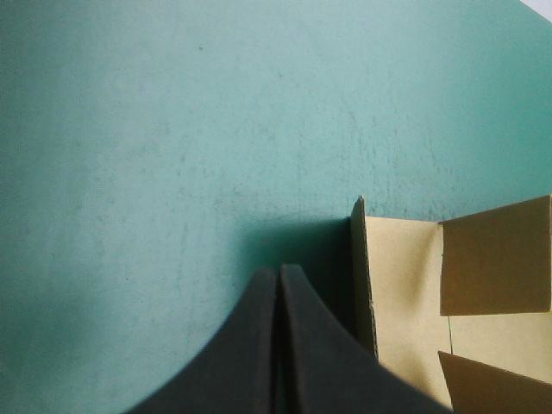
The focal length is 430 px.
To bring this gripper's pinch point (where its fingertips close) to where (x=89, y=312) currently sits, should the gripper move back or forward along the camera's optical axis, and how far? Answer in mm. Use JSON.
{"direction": "forward", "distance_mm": 110}

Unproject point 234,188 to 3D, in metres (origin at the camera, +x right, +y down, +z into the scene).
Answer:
(-0.027, 0.002, 0.294)

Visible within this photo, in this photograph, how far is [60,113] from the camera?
0.810 feet

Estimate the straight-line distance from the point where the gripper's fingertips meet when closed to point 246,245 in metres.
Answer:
0.170

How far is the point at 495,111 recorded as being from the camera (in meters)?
0.502

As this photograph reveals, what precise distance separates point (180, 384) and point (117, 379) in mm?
191

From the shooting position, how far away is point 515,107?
53.0 centimetres

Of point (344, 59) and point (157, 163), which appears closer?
point (157, 163)

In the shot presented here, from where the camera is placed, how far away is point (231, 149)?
0.986 ft

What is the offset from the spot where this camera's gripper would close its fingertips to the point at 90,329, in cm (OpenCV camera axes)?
(-9.8, 4.5, 10.9)

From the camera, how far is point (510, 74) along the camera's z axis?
545mm

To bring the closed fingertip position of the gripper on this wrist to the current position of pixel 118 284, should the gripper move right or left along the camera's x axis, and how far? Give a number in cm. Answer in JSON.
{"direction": "left", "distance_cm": 8.8}

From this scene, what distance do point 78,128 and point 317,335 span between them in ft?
0.712

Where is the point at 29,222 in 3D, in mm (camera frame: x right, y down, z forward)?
(-127, 19, 226)

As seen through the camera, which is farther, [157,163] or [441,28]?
[441,28]

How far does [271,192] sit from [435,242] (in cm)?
17.3

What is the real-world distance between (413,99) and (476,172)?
0.350ft

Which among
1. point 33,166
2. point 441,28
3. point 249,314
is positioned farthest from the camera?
point 441,28

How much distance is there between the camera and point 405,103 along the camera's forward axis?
16.43 inches

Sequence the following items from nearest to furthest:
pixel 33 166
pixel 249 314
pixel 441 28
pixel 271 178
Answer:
pixel 249 314 → pixel 33 166 → pixel 271 178 → pixel 441 28

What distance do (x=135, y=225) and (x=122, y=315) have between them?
0.051 meters

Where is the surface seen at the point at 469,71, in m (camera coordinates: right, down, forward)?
(0.227, -0.132, 0.496)

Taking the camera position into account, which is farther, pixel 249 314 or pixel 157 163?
pixel 157 163

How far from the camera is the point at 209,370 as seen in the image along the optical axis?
71 millimetres

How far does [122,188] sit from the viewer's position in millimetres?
254

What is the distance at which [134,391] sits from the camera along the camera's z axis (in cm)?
23.3

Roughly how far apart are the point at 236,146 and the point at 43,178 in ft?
0.405
